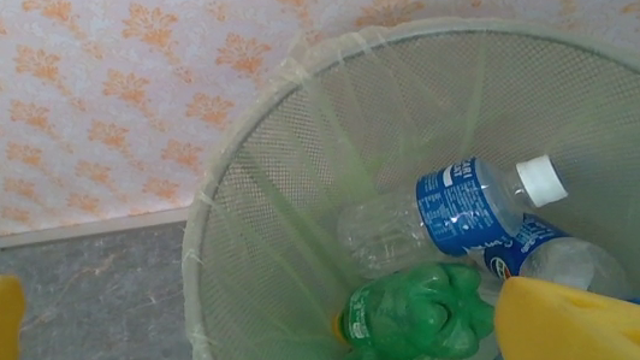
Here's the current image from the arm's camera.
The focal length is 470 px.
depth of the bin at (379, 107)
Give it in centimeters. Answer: About 33.9 cm
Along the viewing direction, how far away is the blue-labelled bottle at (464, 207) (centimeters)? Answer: About 32.1 cm
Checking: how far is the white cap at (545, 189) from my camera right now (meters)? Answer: About 0.309 m
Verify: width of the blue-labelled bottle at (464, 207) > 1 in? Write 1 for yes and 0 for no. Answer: 1
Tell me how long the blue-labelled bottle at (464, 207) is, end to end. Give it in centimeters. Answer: About 15.9 cm
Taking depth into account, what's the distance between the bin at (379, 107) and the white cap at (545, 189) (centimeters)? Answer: About 12.1 cm
